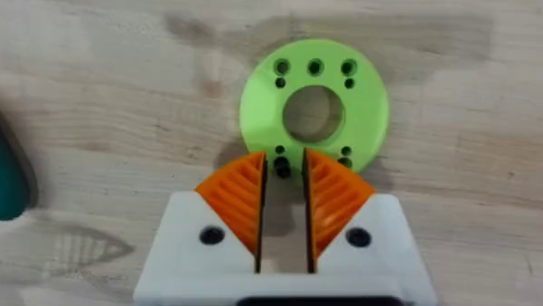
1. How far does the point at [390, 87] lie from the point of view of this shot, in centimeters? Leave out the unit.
20.7
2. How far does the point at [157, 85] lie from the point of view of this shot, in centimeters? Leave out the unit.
21.3
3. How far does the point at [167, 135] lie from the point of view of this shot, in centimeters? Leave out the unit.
22.0
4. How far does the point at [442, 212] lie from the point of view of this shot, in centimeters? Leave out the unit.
22.5
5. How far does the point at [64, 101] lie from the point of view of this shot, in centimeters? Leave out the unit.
21.7
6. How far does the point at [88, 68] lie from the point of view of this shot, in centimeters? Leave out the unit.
21.2
